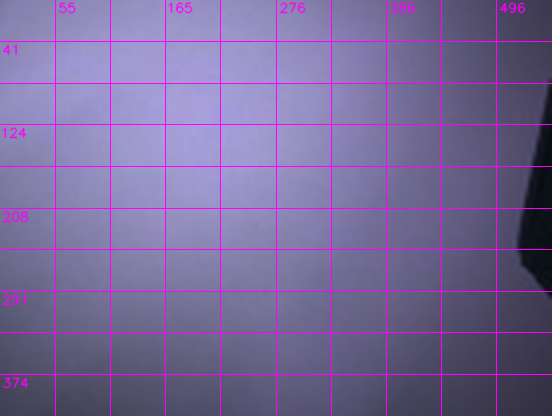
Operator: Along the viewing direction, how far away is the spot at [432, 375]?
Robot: 5.7 in
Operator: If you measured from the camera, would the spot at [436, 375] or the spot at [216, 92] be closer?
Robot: the spot at [436, 375]
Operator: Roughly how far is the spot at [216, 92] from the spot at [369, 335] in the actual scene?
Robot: 2.3 in
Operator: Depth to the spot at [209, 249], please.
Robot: 5.9 in
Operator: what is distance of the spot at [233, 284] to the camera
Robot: 5.8 in
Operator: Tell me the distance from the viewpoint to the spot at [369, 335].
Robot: 5.8 in
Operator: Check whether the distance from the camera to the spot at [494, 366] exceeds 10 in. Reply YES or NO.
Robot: NO
